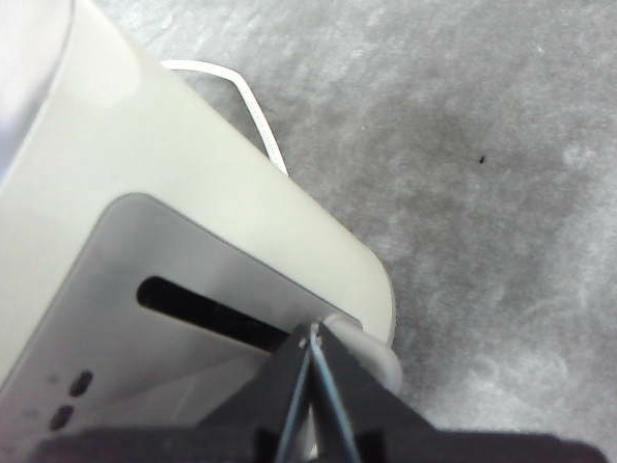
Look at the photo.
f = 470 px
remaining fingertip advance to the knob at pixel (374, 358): 21 mm
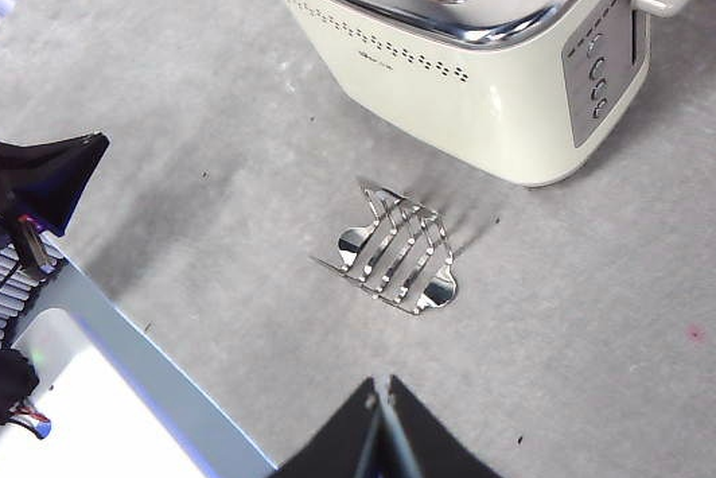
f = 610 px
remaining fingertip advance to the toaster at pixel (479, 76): 256 mm
